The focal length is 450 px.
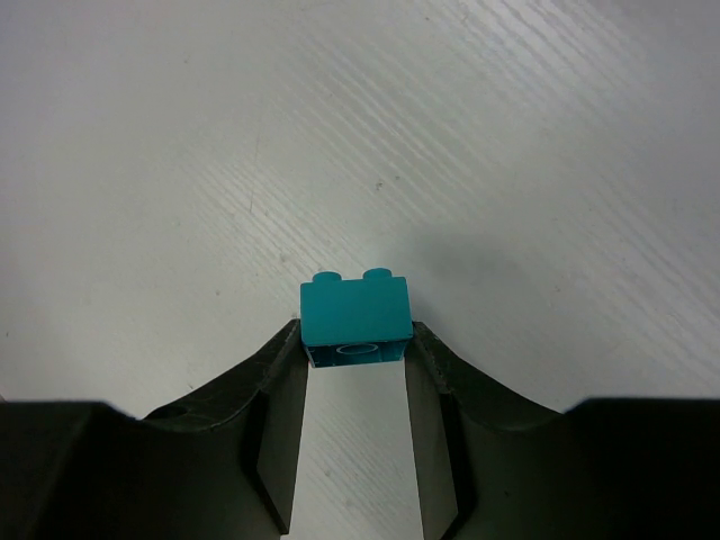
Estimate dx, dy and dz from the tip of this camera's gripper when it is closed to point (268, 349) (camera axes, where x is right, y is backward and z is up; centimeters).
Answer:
(-2.3, 3.6, 0.0)

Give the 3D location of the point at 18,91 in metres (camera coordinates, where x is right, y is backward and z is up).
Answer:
(-0.171, -0.222, 0.089)

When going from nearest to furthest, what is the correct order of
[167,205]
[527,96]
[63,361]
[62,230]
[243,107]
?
[527,96] < [243,107] < [167,205] < [62,230] < [63,361]

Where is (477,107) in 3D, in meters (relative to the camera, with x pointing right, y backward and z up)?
(0.043, -0.155, 0.057)

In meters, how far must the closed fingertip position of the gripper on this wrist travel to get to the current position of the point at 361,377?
0.049

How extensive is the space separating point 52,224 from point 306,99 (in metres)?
0.159

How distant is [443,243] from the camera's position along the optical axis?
168 millimetres

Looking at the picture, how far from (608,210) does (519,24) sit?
0.227 feet

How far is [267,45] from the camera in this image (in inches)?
6.90

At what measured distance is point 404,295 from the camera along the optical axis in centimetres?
13.1

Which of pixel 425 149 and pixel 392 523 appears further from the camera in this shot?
pixel 392 523

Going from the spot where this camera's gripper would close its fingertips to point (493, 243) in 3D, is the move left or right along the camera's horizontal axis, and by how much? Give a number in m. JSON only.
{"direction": "right", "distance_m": 0.050}

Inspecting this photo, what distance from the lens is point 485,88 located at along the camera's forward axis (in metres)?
0.153

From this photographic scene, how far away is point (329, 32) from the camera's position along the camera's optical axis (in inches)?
6.55

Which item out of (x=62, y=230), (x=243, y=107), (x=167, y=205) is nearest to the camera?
(x=243, y=107)

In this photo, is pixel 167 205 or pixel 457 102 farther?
pixel 167 205

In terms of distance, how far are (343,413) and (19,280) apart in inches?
7.93

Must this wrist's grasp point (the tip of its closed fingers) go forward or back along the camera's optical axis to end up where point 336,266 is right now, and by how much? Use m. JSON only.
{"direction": "forward", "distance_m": 0.035}

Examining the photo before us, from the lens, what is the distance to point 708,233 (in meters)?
0.141

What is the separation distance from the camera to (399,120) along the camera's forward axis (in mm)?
164

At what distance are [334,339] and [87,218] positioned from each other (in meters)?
0.169

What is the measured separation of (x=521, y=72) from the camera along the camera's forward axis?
14.9 centimetres

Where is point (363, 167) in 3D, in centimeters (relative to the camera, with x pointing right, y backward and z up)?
(0.3, -17.2, 3.9)

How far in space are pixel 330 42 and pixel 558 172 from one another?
0.097 metres

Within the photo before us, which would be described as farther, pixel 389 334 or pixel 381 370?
pixel 381 370

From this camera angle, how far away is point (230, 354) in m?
0.211

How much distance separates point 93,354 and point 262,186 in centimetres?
14.3
